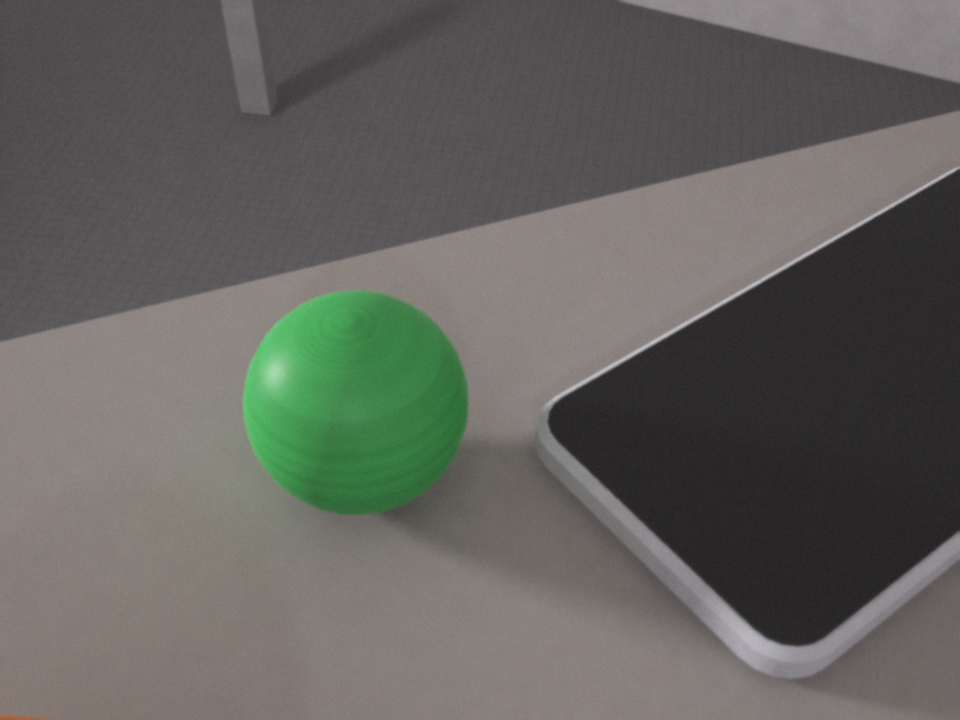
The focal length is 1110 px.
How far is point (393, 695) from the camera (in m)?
0.181
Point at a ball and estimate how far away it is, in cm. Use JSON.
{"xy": [356, 402], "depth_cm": 17.9}
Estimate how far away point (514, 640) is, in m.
0.188
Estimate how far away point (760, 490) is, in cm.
19.9
